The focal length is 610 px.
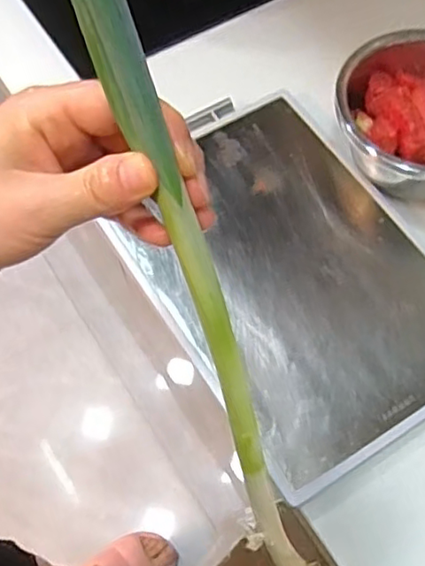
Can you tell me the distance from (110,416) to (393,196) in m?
0.912

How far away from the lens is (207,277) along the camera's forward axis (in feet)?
0.864

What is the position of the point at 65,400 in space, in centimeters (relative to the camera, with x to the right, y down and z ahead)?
(-32.9, 26.7, 138.8)

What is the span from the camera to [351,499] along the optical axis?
1.715ft

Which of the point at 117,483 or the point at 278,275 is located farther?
the point at 117,483

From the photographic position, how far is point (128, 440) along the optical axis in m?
1.333

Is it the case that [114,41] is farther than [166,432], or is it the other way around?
[166,432]

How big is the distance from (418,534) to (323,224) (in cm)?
31.8

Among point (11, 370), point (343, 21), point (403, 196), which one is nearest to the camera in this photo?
point (403, 196)

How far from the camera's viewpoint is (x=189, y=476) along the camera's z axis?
1.284 meters

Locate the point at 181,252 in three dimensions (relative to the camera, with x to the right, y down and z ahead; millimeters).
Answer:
(-12, -12, 252)

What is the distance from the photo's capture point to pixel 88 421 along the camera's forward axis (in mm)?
1350

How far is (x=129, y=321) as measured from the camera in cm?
143.5

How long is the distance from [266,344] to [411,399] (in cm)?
14.3

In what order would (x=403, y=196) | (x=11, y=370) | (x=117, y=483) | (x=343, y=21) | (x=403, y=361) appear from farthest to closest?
(x=11, y=370)
(x=117, y=483)
(x=343, y=21)
(x=403, y=196)
(x=403, y=361)

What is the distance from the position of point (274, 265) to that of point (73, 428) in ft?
2.924

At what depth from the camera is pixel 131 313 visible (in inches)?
56.61

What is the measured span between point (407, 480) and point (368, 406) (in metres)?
0.077

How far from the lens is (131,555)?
44.94 inches

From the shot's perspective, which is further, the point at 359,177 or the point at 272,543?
the point at 359,177

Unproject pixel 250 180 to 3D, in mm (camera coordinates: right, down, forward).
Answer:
(42, -107, 668)

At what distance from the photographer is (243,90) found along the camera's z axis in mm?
771

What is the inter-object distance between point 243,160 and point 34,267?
38.15 inches
